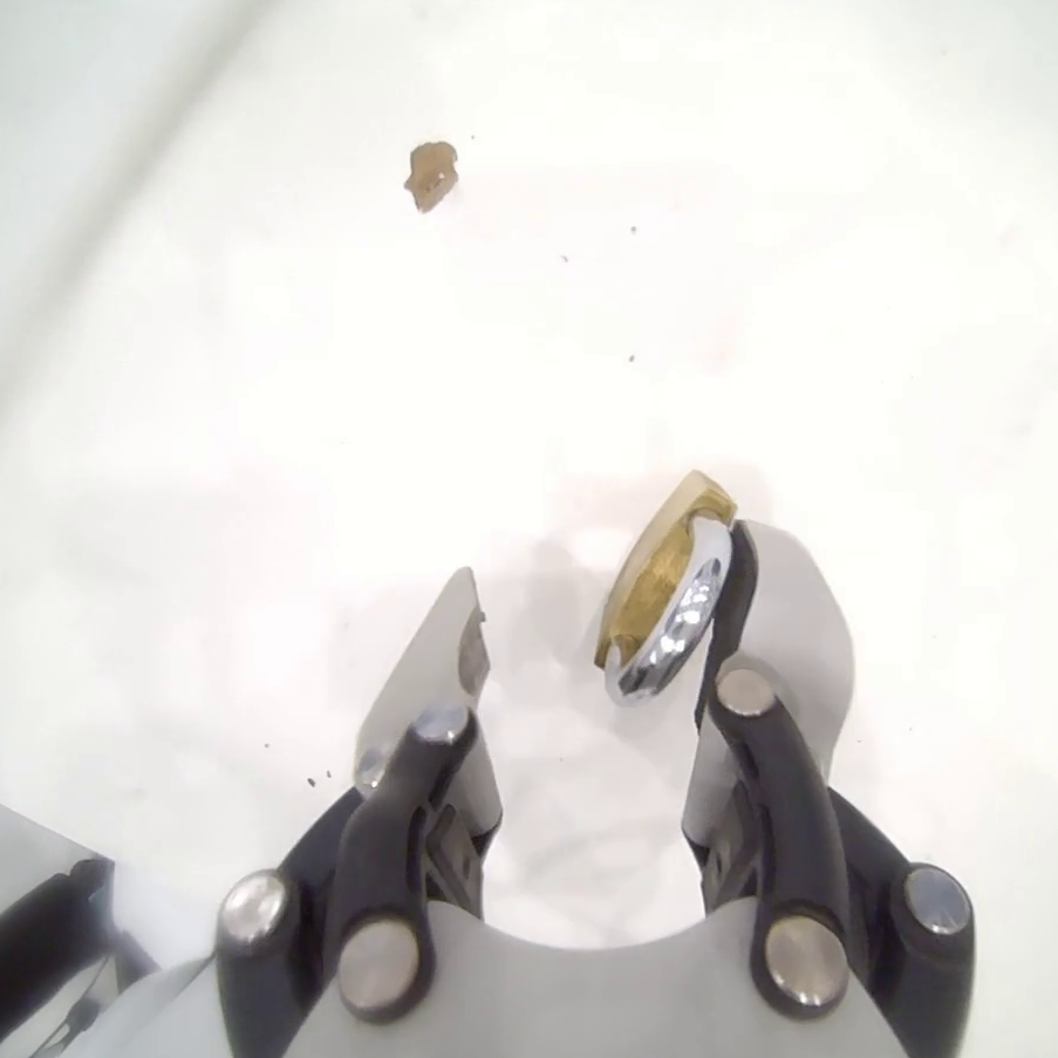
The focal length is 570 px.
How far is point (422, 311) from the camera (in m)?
0.133
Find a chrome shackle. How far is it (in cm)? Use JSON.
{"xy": [681, 641], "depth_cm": 8.3}
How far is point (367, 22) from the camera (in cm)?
11.5
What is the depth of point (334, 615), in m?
0.158
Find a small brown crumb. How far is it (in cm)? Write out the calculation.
Pixel: (431, 177)
Opposite edges: (429, 141), (432, 208)
Size in the image = √((432 - 429)² + (208 - 141)²) = 67 px
True size ≈ 1.4 cm
Depth = focal length × true size / size in the image = 570 × 1.4 / 67 = 11.9 cm
